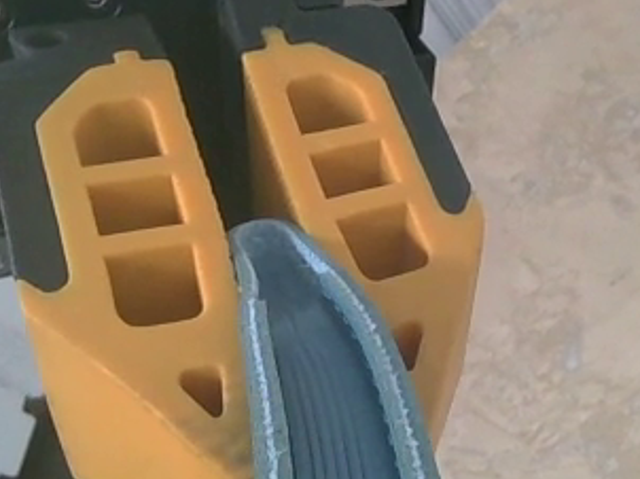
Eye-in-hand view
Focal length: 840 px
Q1. Give me the depth of the card holder seen at column 340, row 414. Answer in mm.
A1. 77 mm

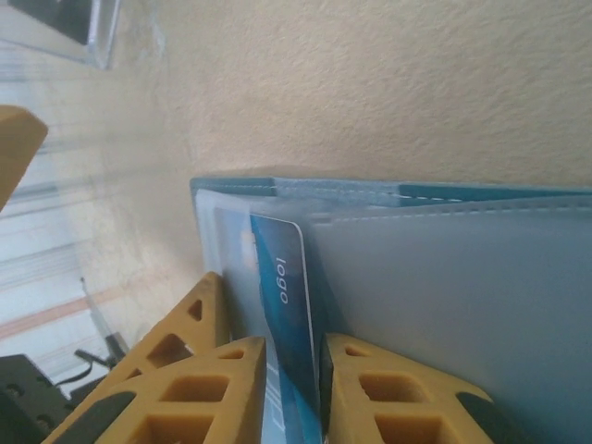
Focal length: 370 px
Q2. Give me the depth of the blue credit card seen at column 279, row 277. Answer in mm.
A2. 97 mm

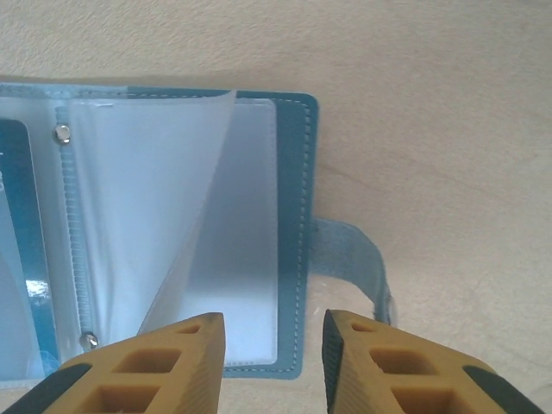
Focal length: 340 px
Q3. Give me the depth of the card holder seen at column 309, row 172. Answer in mm.
A3. 112 mm

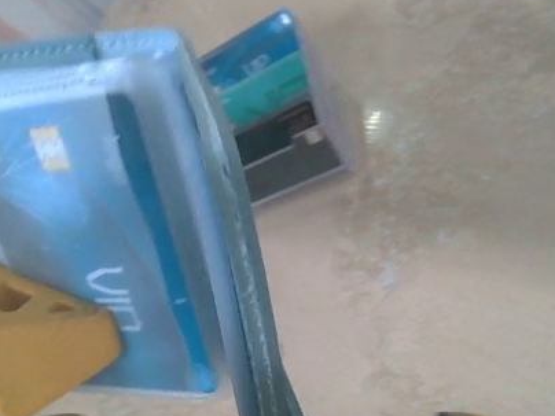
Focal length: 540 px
Q4. Give me the depth of the point at column 65, row 365. Answer in mm.
A4. 141 mm

